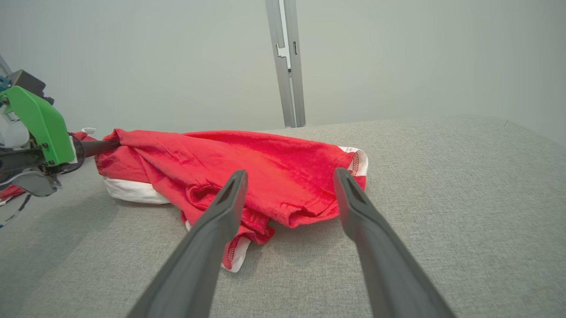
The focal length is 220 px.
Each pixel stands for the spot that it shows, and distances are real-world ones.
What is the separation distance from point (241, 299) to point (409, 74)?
72.4 centimetres

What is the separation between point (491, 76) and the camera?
0.619 meters

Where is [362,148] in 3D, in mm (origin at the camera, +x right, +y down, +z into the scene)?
(124, -16, 341)

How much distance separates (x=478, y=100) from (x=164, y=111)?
3.418 ft

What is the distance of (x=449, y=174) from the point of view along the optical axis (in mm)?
265

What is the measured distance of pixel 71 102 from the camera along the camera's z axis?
78.4 centimetres

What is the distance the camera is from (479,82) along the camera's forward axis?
0.633 m

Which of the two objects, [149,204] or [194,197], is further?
[149,204]

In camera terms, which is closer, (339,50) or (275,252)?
(275,252)

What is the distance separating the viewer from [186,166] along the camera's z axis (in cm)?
26.0

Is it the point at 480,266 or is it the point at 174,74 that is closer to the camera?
the point at 480,266

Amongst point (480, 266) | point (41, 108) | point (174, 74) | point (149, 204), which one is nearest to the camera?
point (480, 266)

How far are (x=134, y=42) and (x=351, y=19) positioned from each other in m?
0.655

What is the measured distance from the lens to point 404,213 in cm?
22.4

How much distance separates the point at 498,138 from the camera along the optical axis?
32.9 centimetres

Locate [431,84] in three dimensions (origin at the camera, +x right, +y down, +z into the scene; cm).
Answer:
(45.0, -22.7, 65.1)

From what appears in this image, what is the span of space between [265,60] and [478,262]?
660mm

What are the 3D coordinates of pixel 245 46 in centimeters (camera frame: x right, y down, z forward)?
(-11.2, -33.6, 64.6)

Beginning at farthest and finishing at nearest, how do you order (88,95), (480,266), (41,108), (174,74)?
(88,95) → (174,74) → (41,108) → (480,266)

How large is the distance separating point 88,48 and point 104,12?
0.142 metres

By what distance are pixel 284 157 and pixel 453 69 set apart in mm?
661

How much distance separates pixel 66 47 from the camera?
2.227ft

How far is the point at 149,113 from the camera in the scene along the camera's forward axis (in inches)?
30.96
